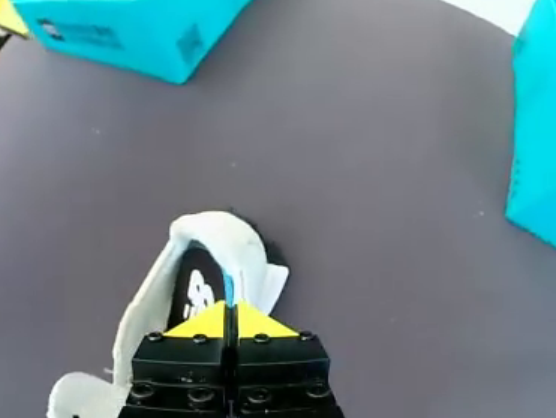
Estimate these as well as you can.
> What depth does the camera see the shoe at (197,261) at? In m, please. A rough figure will do.
0.22 m
> Can you tell me whether the surface at (307,165) or the surface at (409,312) is closer to the camera?
the surface at (409,312)
> Say the depth of the surface at (20,415). In m, please. A rough figure will do.
0.24 m
> Where along the depth axis is the surface at (459,69), counting from the camera? In m, please. A rough figure will do.
0.34 m
